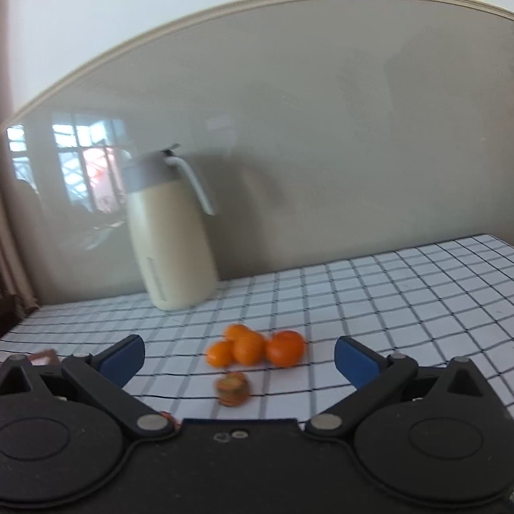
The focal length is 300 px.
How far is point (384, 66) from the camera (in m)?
0.419
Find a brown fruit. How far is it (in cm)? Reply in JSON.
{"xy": [232, 389], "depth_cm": 26.0}
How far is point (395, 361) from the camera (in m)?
0.083
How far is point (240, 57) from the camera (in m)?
0.464
